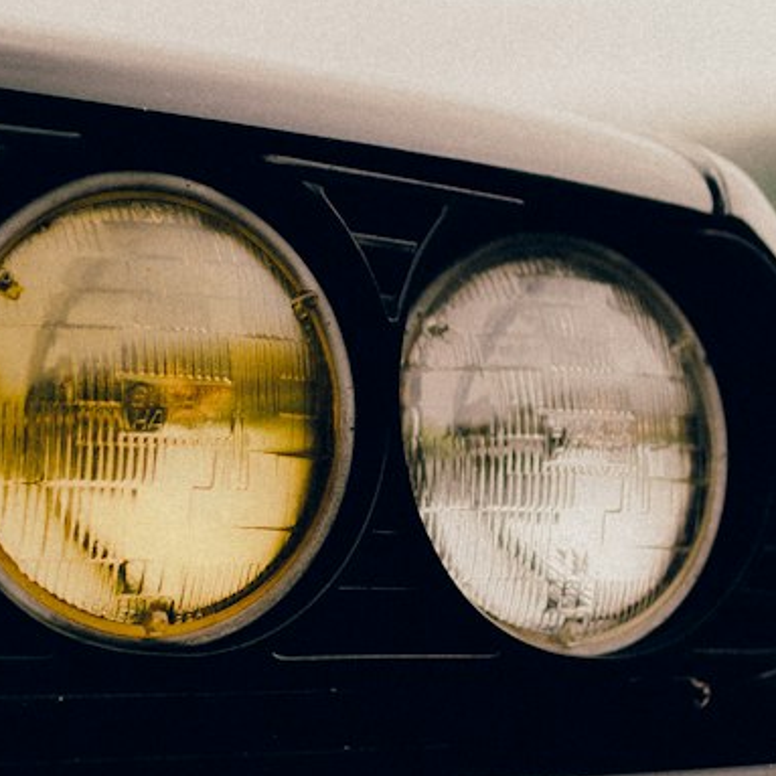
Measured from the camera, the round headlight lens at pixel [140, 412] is 96.5 cm away.
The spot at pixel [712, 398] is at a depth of 105.8 cm.
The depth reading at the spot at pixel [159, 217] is 98.2 cm.
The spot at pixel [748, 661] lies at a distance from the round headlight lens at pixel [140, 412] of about 24.6 cm.
